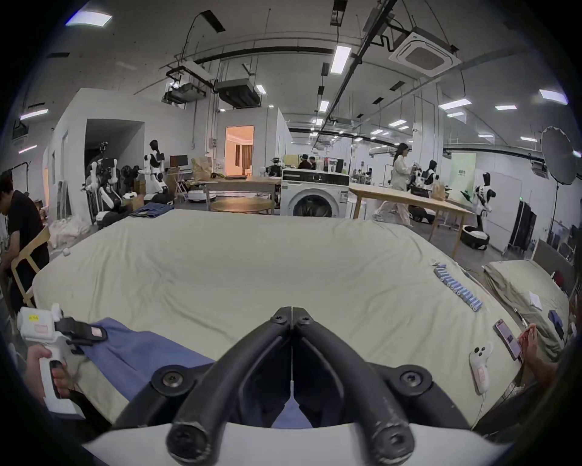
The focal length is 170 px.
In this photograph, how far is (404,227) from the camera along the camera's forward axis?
39.61 inches

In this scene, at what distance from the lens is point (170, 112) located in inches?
145.03

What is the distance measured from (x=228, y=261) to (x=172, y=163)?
5.364 metres

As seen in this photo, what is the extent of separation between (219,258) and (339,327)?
424 mm

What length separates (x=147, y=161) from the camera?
2.555 m

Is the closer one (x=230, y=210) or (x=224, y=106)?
(x=230, y=210)

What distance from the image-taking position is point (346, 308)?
0.373 m

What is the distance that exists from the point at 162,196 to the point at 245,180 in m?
2.727

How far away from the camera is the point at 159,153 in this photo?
9.025 feet

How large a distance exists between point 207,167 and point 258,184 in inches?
22.84

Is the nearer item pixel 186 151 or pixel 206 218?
pixel 206 218

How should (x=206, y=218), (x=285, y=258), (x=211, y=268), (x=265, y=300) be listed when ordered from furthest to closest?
(x=206, y=218), (x=285, y=258), (x=211, y=268), (x=265, y=300)

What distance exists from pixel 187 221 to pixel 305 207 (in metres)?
0.980

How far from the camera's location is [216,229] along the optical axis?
30.77 inches

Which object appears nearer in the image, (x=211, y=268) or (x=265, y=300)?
(x=265, y=300)

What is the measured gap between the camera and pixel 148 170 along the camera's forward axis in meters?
2.675

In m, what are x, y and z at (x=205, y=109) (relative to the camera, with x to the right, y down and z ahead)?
(-2.980, -4.300, 4.538)

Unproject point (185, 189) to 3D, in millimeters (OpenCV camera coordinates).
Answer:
(-2751, -1133, 3850)

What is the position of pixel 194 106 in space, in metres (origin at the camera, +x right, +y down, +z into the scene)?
(-3.441, -4.503, 4.395)

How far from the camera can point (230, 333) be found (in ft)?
0.941

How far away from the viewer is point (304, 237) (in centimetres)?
76.5

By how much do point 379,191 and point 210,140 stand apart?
6086 millimetres

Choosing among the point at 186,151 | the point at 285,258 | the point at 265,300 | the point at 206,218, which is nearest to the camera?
the point at 265,300
